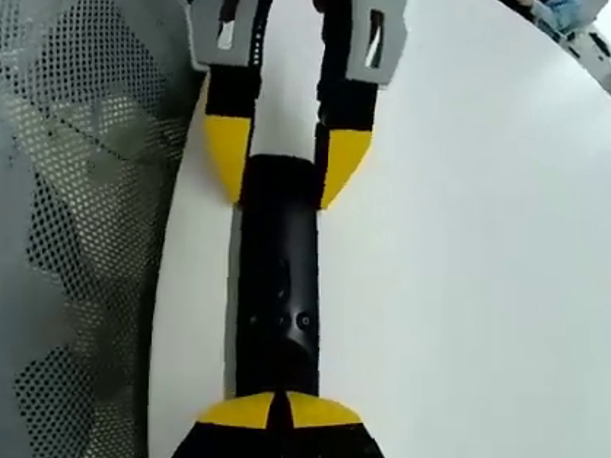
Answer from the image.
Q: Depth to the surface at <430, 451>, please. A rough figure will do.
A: About 5 in.
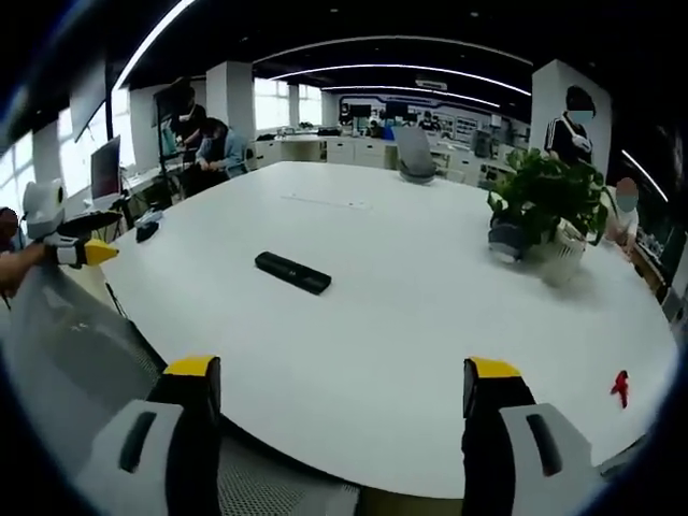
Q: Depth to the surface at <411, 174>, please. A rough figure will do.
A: About 35 in.
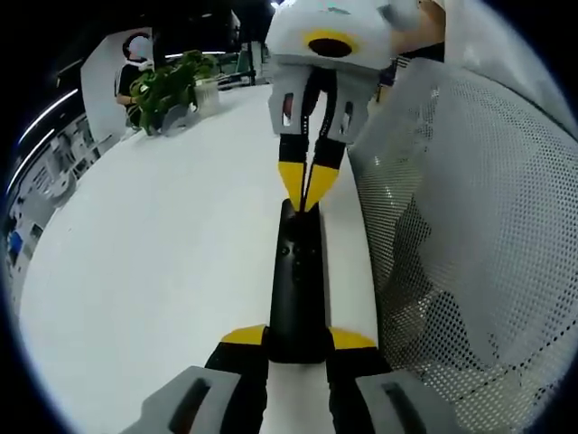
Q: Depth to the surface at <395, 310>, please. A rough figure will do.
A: About 6 in.
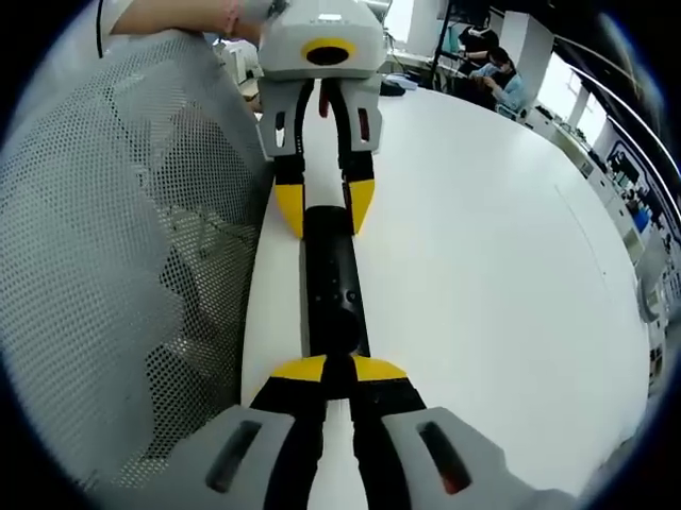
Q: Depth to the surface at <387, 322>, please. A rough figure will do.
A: About 6 in.
